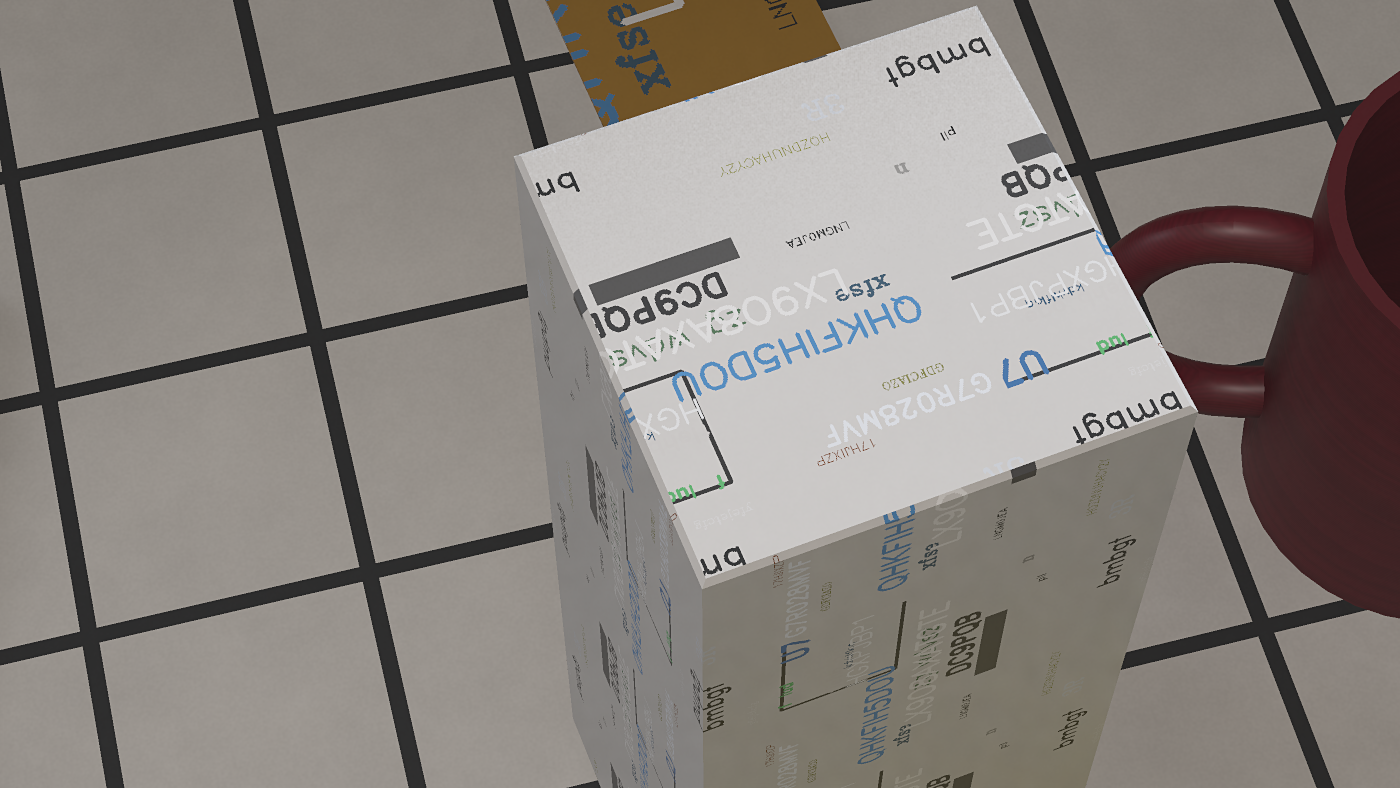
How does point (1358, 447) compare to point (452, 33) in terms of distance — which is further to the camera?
point (452, 33)

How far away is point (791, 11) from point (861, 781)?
0.788 ft

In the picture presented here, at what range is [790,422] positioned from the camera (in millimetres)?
363

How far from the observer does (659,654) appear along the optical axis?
407 mm

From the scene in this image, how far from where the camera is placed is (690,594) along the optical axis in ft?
1.190

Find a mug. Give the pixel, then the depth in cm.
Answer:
(1314, 358), 51.5 cm

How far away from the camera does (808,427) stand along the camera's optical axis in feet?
1.190

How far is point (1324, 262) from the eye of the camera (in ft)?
1.637

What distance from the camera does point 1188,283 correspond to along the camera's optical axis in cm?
59.5

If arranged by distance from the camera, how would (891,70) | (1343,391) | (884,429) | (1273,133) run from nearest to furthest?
(884,429) < (891,70) < (1343,391) < (1273,133)

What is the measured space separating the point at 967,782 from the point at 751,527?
11.0 centimetres

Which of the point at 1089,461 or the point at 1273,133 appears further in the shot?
the point at 1273,133

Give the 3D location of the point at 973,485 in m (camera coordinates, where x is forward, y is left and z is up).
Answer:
(0.359, -0.034, -0.011)

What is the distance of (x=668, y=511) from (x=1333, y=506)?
216 millimetres

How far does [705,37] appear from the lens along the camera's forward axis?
0.624 m

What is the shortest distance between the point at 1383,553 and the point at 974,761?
0.427 ft

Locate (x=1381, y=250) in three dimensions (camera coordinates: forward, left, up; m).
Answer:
(0.561, -0.131, 0.028)

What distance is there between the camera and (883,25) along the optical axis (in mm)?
626
